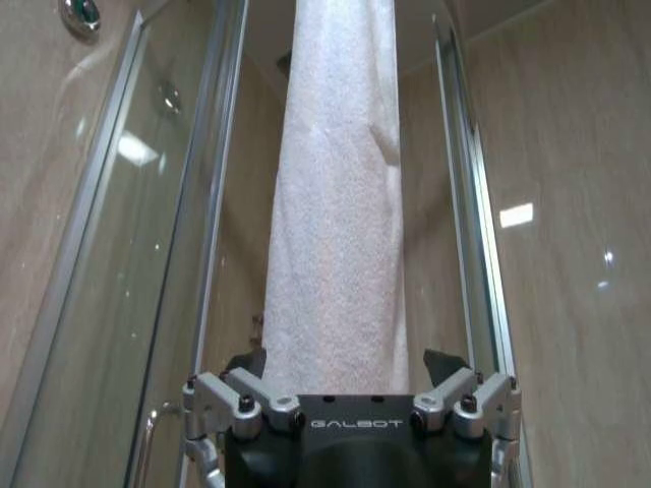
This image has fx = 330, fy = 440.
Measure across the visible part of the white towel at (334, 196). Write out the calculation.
Real size ≈ 17.4 cm
Edge pixels: (274, 198), (400, 195)
Apparent size = √((400 − 274)² + (198 − 195)²) = 126 px
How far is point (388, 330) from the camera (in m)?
0.385
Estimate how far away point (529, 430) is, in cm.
87.6
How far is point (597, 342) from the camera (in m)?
0.871
